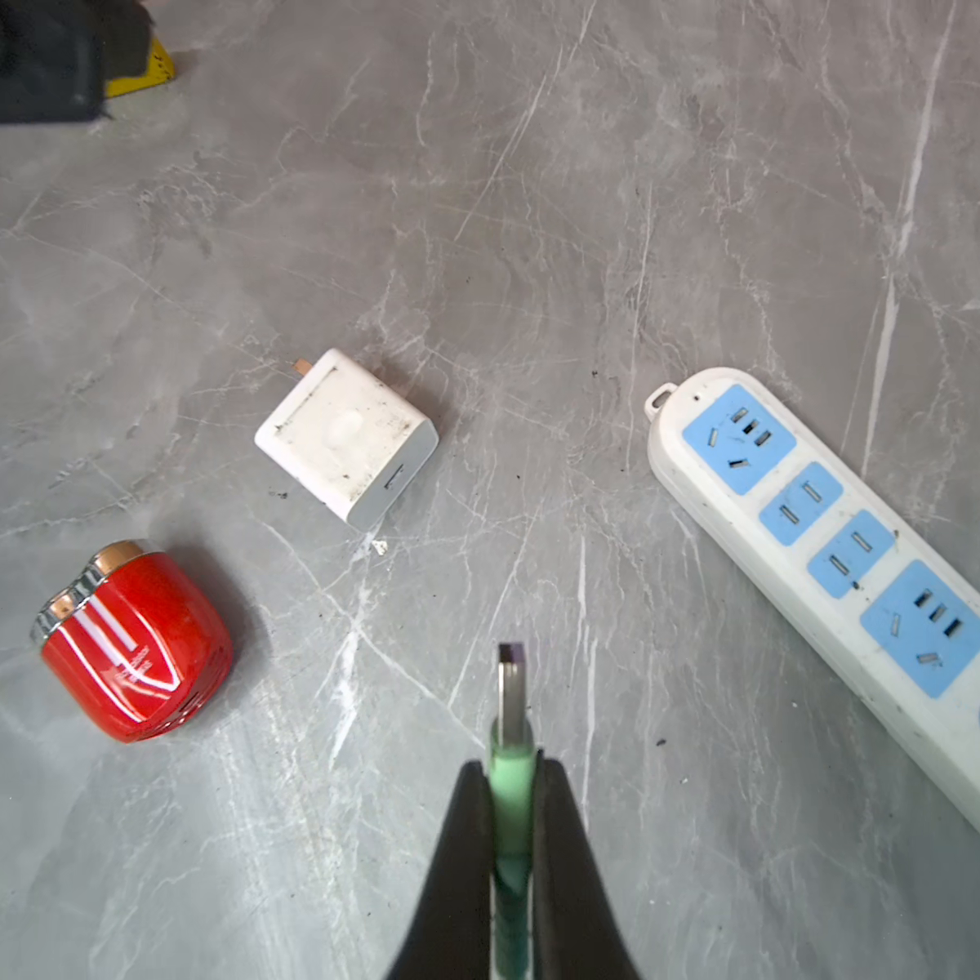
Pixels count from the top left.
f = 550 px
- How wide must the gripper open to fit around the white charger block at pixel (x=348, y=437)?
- 2.4 inches
